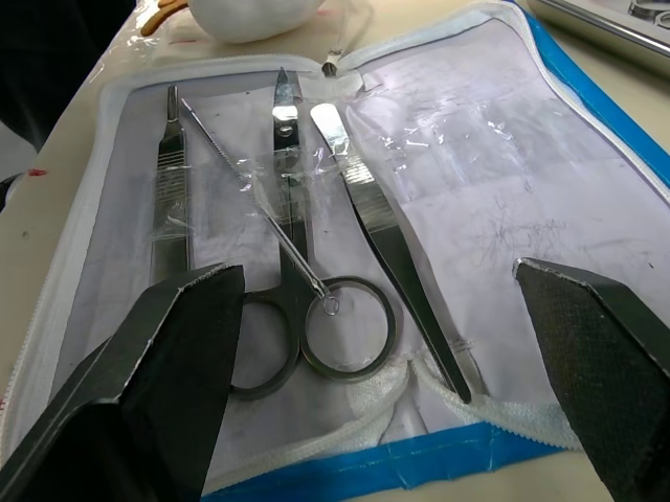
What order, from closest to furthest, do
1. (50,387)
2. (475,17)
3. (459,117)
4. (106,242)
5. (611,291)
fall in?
(611,291)
(50,387)
(106,242)
(459,117)
(475,17)

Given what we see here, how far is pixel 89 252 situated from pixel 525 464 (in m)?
0.126

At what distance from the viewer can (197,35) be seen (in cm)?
23.7

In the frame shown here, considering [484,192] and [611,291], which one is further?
[484,192]

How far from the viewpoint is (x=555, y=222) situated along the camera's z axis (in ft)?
0.386

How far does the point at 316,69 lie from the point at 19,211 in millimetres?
128

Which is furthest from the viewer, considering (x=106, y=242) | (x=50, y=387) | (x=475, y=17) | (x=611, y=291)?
(x=475, y=17)

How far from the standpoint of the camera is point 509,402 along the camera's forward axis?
0.088 m

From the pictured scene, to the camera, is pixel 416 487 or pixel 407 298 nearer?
pixel 416 487

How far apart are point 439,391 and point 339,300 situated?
34 mm

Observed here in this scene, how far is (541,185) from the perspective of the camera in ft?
0.418

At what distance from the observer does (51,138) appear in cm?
16.7

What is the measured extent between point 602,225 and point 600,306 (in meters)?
0.059

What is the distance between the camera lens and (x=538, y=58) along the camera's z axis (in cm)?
16.4

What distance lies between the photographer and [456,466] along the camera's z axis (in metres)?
0.082

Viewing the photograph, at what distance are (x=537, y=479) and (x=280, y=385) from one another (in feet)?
0.186

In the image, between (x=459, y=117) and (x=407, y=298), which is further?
(x=459, y=117)

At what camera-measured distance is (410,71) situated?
17.2cm

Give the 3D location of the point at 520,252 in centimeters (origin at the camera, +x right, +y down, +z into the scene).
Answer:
(5.1, 0.1, 11.2)

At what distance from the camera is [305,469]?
8.3 cm

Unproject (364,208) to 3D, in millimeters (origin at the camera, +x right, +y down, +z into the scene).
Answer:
(9, -12, 125)

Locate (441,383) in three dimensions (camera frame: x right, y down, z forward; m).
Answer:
(0.024, 0.031, 0.093)

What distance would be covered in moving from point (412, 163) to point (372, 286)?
5.3cm
